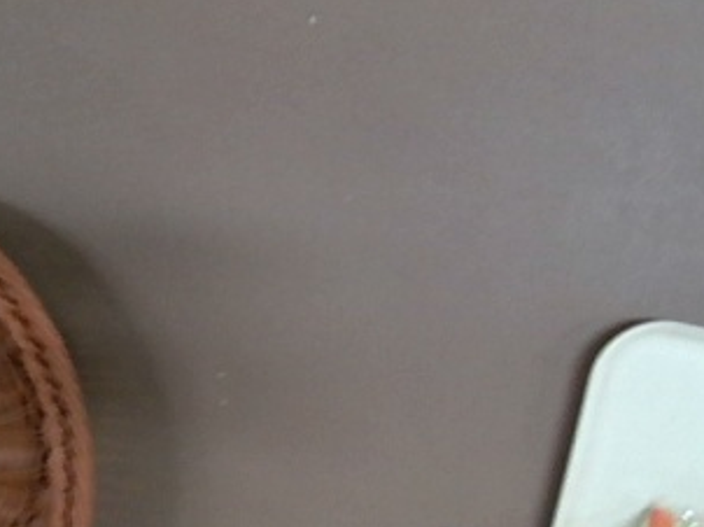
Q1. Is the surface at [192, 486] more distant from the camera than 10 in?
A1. yes

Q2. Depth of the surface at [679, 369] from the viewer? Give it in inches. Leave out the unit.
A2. 18.1

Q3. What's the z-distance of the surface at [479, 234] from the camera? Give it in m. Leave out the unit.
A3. 0.455

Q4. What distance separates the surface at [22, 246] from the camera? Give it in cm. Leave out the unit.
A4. 45.2

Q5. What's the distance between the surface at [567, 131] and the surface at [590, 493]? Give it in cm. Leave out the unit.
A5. 18.1

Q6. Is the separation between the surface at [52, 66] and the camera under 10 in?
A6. no

